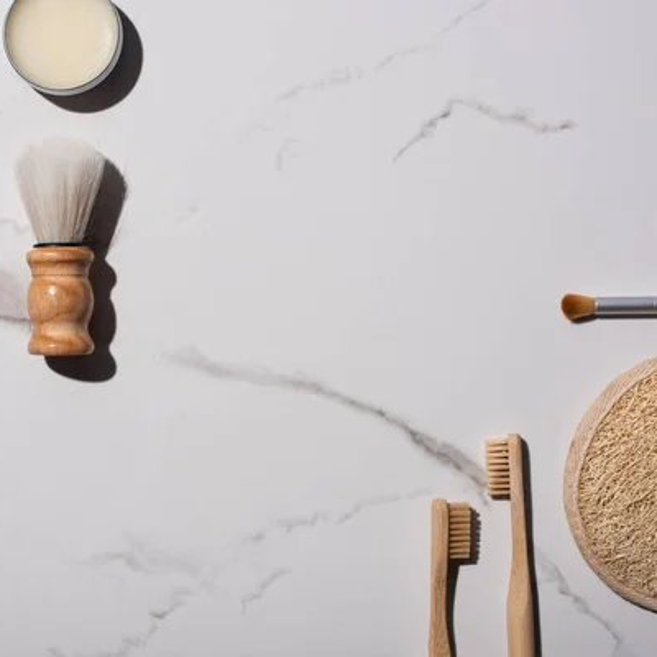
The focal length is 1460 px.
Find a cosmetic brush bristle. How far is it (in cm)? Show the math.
Position in the image: (59, 188)
Edge pixels: (58, 243), (61, 140)
Size in pixels = √((61 - 58)² + (243 - 140)²) = 103 px
Actual size ≈ 5.1 cm
Distance = focal length · actual size / size in pixels = 1460 · 5.1 / 103 = 72.3 cm
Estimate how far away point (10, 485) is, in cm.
75.5
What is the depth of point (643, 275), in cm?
73.2
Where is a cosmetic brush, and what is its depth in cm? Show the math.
Position in the image: (59, 243)
Edge pixels: (59, 140), (61, 355)
Size in pixels = √((61 - 59)² + (355 - 140)²) = 215 px
Actual size ≈ 10.5 cm
Distance = focal length · actual size / size in pixels = 1460 · 10.5 / 215 = 71.3 cm
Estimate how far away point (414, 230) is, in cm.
73.6
